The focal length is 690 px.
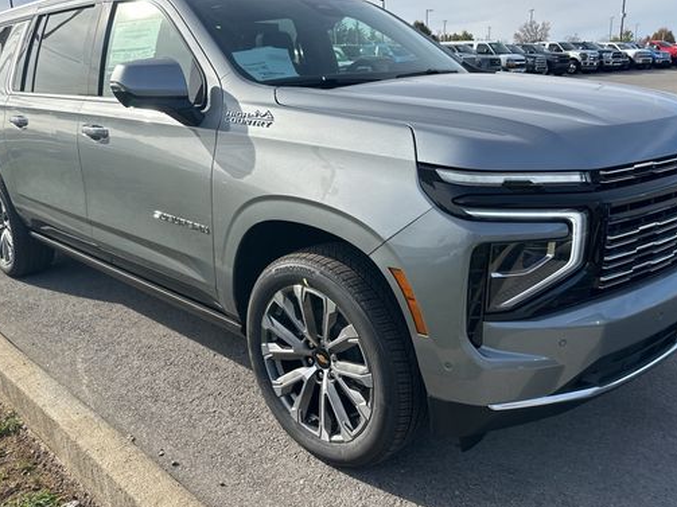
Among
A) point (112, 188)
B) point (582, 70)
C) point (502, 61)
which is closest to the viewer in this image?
point (112, 188)

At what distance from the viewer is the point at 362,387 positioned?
8.64 feet

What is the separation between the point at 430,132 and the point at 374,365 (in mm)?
835

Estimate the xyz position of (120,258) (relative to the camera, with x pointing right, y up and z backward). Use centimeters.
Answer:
(-121, -3, -383)

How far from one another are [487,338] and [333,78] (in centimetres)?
153

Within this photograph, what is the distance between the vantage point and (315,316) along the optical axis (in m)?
2.73

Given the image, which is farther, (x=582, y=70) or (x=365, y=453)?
(x=582, y=70)

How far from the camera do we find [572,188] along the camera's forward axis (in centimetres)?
217

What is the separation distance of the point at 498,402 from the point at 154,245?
1.94 metres

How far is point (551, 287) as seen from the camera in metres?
2.20

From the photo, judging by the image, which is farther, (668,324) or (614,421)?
(614,421)

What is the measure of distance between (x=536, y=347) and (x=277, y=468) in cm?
121

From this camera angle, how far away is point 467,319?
221 centimetres

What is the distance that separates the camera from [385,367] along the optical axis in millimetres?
2430

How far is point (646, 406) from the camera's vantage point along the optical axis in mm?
3138

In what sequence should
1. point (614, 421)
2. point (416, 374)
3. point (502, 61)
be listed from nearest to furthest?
point (416, 374)
point (614, 421)
point (502, 61)

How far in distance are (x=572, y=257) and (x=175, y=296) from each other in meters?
2.05

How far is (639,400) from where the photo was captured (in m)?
3.20

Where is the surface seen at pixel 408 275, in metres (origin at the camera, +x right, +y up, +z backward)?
(0.23, -0.07, -2.27)

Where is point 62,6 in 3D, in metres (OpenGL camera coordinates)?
(-1.72, 1.55, -4.27)

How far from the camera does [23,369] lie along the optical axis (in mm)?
3428

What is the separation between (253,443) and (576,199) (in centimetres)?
171

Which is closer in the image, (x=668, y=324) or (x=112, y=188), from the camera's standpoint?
(x=668, y=324)
